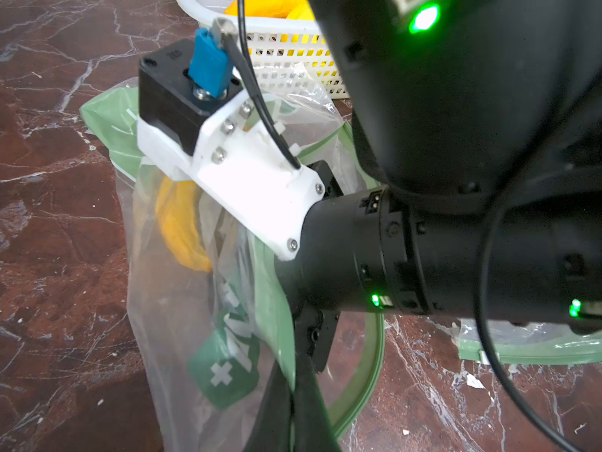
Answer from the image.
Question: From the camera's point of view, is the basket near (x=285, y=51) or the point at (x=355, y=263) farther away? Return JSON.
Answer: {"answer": "basket near (x=285, y=51)"}

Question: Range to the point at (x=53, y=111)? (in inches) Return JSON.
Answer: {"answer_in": 9.5}

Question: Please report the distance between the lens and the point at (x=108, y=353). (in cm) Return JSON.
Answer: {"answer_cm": 16.9}

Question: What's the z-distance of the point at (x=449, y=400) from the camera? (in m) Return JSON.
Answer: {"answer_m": 0.211}

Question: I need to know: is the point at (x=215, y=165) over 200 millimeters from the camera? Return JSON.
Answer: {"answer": false}

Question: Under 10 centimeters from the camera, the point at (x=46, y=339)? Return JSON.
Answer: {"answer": false}

